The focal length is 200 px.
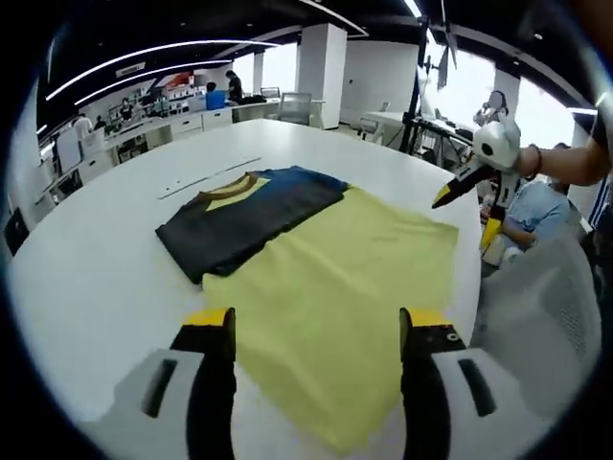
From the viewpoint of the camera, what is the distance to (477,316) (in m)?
0.180

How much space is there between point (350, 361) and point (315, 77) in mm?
4488

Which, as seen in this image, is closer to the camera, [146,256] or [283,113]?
[146,256]

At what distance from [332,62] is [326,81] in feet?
1.613

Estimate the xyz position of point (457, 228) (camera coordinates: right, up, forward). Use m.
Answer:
(0.267, -0.003, 0.315)

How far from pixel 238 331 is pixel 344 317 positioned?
10.2 centimetres

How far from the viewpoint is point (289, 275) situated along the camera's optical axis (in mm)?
220

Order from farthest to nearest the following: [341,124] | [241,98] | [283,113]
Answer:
[341,124] > [283,113] > [241,98]

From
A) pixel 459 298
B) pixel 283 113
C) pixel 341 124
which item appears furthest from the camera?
pixel 341 124

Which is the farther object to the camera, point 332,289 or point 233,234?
point 233,234

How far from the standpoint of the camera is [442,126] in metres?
0.629

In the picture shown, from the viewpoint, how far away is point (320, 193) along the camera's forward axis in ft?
1.201

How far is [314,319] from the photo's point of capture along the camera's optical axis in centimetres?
18.0

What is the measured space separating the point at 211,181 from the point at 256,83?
251.67 inches

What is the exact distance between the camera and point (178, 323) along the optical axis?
15.6cm

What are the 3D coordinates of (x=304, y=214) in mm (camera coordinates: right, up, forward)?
(-17, 20, 310)

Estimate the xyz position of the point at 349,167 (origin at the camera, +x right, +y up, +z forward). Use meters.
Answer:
(0.085, 0.151, 0.492)

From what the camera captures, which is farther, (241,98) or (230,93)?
(230,93)

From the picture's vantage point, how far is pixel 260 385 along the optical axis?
0.409ft

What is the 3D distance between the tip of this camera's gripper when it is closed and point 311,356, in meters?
0.067

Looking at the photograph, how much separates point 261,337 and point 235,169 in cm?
40.5

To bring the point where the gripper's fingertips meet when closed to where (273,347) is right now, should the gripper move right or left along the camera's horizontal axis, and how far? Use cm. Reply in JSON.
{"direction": "left", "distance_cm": 3.4}

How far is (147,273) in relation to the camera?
0.195 m

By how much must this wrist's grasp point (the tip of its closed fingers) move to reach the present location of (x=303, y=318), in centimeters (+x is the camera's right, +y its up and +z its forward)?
(-0.9, -3.7, 5.5)

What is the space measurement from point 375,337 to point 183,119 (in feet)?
7.925

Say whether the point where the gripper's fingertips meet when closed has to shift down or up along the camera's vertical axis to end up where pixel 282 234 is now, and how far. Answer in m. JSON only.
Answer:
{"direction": "up", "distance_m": 0.041}

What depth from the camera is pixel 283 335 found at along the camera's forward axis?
6.43 inches
